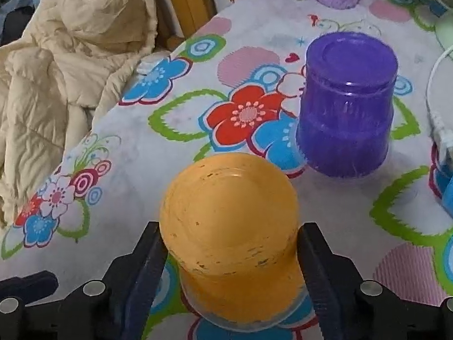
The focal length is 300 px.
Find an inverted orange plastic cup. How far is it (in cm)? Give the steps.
Pixel: (232, 235)
Edge pixels: (166, 246), (297, 236)
Apparent span = √((297 − 166)² + (246 − 236)²) = 131 px
Physical span ≈ 4.8 cm
Depth = focal length × physical span ÷ apparent span = 300 × 4.8 ÷ 131 = 11.0 cm
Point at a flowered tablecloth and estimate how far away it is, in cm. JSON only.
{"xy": [185, 122], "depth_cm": 25.7}
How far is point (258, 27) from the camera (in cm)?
32.8
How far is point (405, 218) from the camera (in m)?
0.168
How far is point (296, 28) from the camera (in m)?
0.314
